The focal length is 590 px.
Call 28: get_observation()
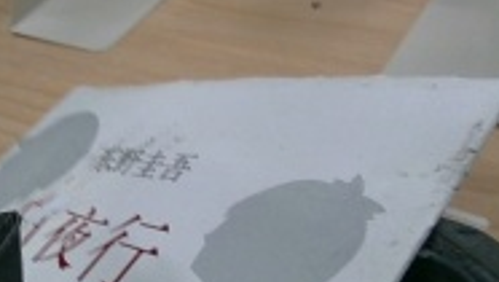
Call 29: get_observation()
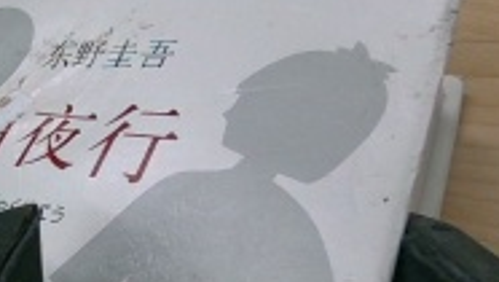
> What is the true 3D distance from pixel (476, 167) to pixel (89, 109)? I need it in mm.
roughly 93 millimetres
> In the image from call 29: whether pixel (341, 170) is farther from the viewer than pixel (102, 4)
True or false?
false
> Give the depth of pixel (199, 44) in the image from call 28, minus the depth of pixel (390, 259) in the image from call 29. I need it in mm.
200 millimetres
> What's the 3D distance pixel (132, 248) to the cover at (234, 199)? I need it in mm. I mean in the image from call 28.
roughly 22 millimetres
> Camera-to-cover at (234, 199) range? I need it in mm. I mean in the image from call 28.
roughly 104 millimetres
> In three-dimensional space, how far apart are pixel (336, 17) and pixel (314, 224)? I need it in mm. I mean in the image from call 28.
roughly 192 millimetres
